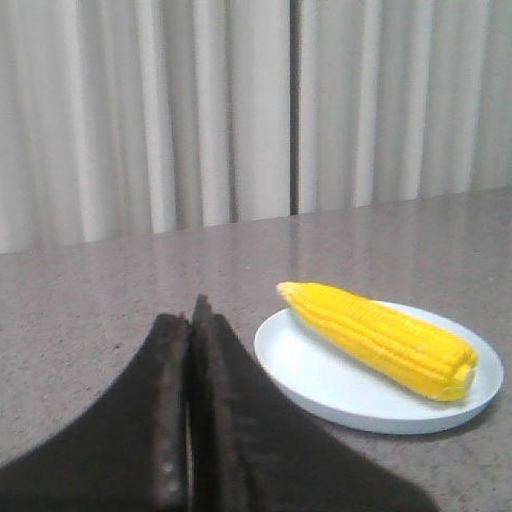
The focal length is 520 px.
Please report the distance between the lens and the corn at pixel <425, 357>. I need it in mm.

The camera is 368 millimetres from the corn at pixel <425, 357>.

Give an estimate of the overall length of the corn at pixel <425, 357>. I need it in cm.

About 18.1 centimetres.

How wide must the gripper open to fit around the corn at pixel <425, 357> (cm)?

roughly 4.8 centimetres

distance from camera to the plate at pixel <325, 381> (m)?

About 0.406 metres.

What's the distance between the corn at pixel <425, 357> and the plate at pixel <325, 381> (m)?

Somewhere around 0.076 metres.

